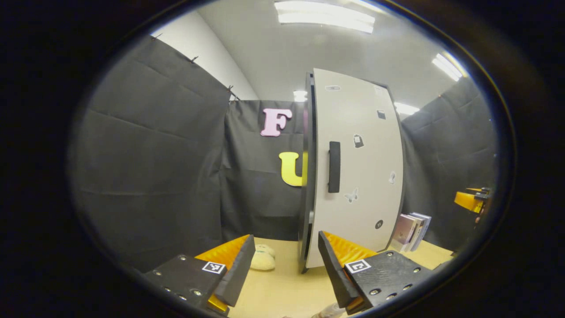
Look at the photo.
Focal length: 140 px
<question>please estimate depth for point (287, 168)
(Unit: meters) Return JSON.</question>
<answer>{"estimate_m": 1.27}</answer>
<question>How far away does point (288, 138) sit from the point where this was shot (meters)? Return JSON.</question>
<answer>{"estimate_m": 1.38}</answer>
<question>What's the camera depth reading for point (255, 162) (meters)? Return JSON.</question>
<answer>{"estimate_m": 1.27}</answer>
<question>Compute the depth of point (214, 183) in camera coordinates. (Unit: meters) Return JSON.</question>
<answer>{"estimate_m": 1.13}</answer>
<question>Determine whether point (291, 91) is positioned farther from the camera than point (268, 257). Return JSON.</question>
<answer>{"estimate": true}</answer>
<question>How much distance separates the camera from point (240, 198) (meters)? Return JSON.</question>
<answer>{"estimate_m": 1.16}</answer>
